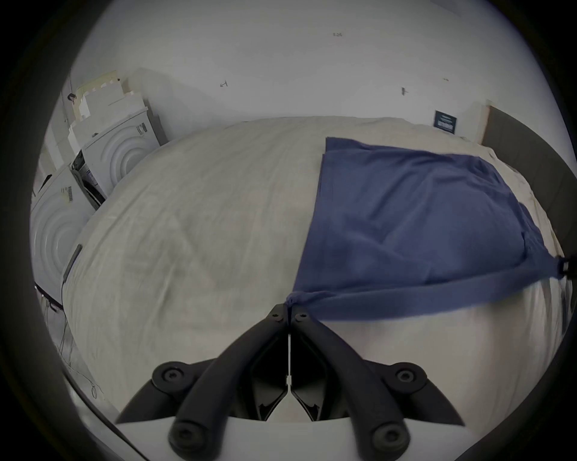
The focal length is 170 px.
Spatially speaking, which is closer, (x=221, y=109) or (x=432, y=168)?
(x=432, y=168)

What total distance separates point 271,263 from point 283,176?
0.185 metres

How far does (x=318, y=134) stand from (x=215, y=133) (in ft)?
1.807

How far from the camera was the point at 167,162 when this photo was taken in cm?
53.4

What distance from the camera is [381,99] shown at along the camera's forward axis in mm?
625

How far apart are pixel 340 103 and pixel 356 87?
0.415ft

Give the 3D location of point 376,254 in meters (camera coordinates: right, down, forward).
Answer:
(0.101, 0.027, 0.179)

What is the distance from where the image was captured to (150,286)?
189 mm

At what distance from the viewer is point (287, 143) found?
440 mm

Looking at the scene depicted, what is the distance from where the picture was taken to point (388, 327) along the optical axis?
134 millimetres

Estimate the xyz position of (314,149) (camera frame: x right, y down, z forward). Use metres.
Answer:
(0.063, -0.205, 0.390)

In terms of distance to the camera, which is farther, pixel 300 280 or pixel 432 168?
pixel 432 168

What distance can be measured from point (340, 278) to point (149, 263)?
0.946ft

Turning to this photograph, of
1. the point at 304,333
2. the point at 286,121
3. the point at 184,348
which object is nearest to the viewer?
the point at 304,333

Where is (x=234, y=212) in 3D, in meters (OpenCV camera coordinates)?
(-0.087, -0.030, 0.263)

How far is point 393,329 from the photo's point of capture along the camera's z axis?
0.131 meters

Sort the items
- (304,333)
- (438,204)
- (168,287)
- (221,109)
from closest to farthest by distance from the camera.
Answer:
(304,333), (168,287), (438,204), (221,109)

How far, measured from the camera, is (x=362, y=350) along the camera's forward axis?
12.5 cm

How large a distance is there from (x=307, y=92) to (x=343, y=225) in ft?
2.823

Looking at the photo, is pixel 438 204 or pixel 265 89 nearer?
pixel 438 204

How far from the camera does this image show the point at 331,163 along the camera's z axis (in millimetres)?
311

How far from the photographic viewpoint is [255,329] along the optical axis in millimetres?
76

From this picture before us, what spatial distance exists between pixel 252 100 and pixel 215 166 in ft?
2.222
